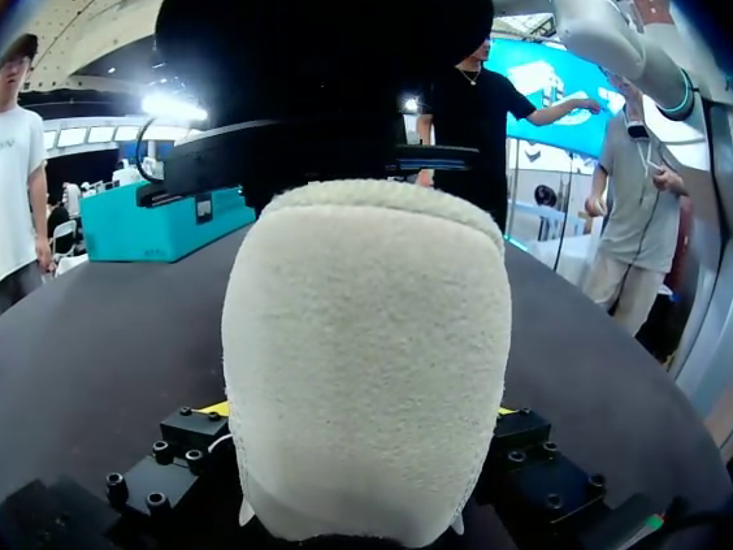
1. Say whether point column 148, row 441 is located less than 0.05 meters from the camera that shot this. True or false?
false
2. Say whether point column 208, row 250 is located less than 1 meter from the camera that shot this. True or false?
true
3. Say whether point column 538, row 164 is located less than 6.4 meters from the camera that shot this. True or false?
true
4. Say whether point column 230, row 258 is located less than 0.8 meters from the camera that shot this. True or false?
true
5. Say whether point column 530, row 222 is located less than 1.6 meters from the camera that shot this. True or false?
false
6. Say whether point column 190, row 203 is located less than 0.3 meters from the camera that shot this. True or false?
false
